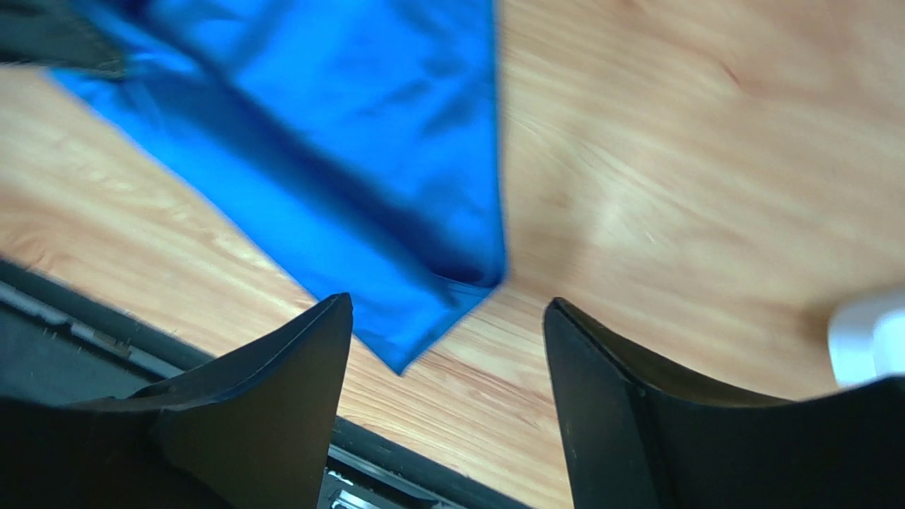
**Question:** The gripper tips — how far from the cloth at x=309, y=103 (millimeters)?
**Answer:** Roughly 143 mm.

